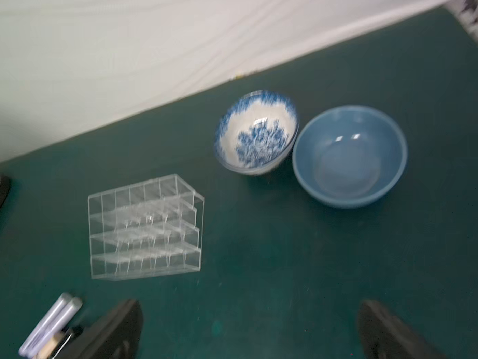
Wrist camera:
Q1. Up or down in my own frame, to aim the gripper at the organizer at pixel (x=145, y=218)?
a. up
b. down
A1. b.

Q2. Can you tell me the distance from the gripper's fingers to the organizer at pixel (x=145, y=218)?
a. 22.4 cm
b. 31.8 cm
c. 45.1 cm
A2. b.

